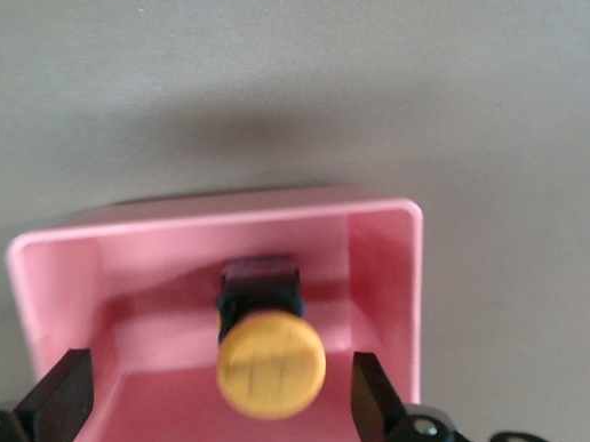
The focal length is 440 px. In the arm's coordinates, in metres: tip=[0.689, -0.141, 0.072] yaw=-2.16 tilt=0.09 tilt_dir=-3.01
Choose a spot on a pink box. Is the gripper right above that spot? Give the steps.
Pink box: at (119, 283)
Where the gripper would land: (226, 363)
Gap right in the image ~ -0.055 m
Gap up in the image ~ 0.007 m
Image right, in the arm's axes = (cos(yaw), sin(yaw)) = (cos(-2.16), sin(-2.16)) = (-0.556, -0.831)
Image up, in the arm's axes = (-sin(yaw), cos(yaw)) = (0.831, -0.556)
Move = gap right * image right + gap up * image up = -0.055 * (-0.556, -0.831) + 0.007 * (0.831, -0.556) = (0.036, 0.042) m
New position = tip + move = (0.689, -0.141) + (0.036, 0.042) = (0.725, -0.099) m
Length of the move = sqrt(0.036**2 + 0.042**2) = 0.055 m
Lined up (within 0.02 m)? 0.055 >= 0.02, so no
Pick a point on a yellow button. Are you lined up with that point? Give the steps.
Yellow button: at (271, 360)
Where the gripper would land: (226, 363)
Gap right in the image ~ 0.016 m
Gap up in the image ~ 0.006 m
Image right, in the arm's axes = (cos(yaw), sin(yaw)) = (cos(-2.16), sin(-2.16)) = (-0.556, -0.831)
Image up, in the arm's axes = (-sin(yaw), cos(yaw)) = (0.831, -0.556)
Move = gap right * image right + gap up * image up = 0.016 * (-0.556, -0.831) + 0.006 * (0.831, -0.556) = (-0.004, -0.017) m
New position = tip + move = (0.689, -0.141) + (-0.004, -0.017) = (0.685, -0.158) m
Length of the move = sqrt((-0.004)**2 + (-0.017)**2) = 0.017 m
Lined up (within 0.02 m)? 0.017 < 0.02, so yes
